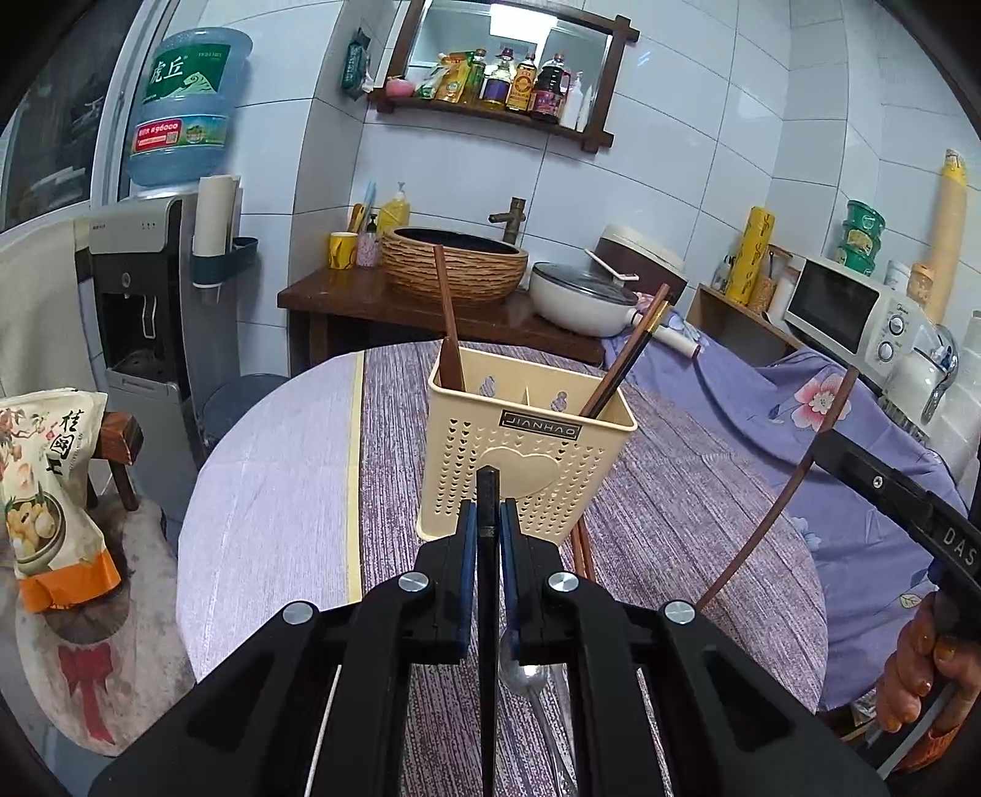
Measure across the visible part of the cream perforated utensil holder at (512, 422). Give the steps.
True size: about 13.2 cm
Edges: (426, 442), (615, 458)
Apparent size = sqrt((615 - 426)^2 + (458 - 442)^2) = 190 px
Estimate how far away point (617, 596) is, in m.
0.295
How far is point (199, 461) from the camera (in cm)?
75.0
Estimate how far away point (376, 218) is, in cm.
102.7
